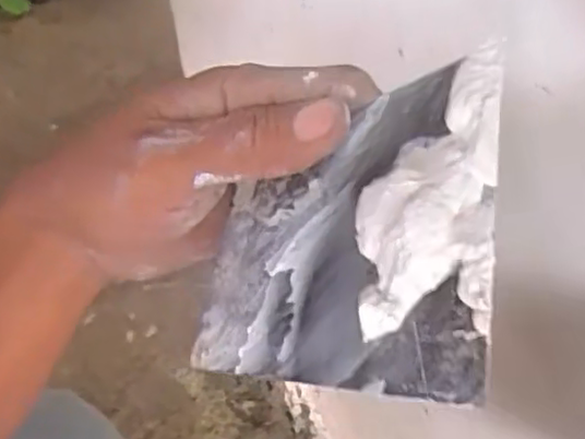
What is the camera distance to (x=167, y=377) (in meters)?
0.62

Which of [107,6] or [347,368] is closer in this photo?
[347,368]

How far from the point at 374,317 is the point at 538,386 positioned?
16.5 cm

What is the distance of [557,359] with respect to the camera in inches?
11.90

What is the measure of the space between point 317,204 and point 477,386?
0.08m

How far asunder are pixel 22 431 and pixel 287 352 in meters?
0.23

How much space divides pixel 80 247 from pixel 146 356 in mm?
401

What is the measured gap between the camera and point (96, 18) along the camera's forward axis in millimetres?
1138

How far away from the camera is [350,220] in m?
0.21

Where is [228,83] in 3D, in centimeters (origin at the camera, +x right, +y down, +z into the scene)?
(-2.1, -4.4, 23.8)

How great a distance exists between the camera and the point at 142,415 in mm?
597

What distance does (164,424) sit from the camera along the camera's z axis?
1.921ft

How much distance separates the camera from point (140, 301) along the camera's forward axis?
709 millimetres

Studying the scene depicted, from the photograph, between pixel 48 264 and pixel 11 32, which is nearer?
pixel 48 264

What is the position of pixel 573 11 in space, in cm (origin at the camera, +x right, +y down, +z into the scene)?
(8.8, -6.5, 23.2)

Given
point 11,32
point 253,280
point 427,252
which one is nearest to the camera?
point 427,252

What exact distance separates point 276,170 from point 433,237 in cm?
7.0

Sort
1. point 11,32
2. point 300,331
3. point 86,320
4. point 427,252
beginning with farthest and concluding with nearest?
point 11,32 > point 86,320 > point 300,331 > point 427,252

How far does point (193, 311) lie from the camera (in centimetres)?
68.7

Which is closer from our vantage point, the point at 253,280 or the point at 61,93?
the point at 253,280

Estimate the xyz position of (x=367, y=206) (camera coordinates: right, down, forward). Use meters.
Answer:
(0.019, -0.003, 0.191)

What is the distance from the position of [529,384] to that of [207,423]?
0.33m

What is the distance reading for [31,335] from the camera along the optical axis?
0.916ft
